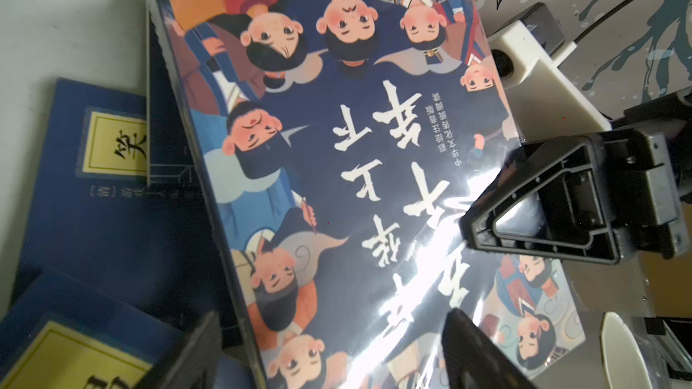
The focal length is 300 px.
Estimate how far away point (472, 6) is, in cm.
18.1
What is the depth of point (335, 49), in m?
0.15
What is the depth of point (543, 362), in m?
0.17
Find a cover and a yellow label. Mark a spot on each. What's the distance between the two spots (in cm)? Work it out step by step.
Cover: pixel (351, 131), depth ≈ 15.1 cm
Yellow label: pixel (114, 155), depth ≈ 15.5 cm
Gap in the image plane ≈ 12.4 cm
Depth gap = 15.5 - 15.1 = 0.4 cm
Distance = sqrt(gap in the image plane^2 + depth gap^2) = sqrt(12.4^2 + 0.4^2) = 12.4 cm
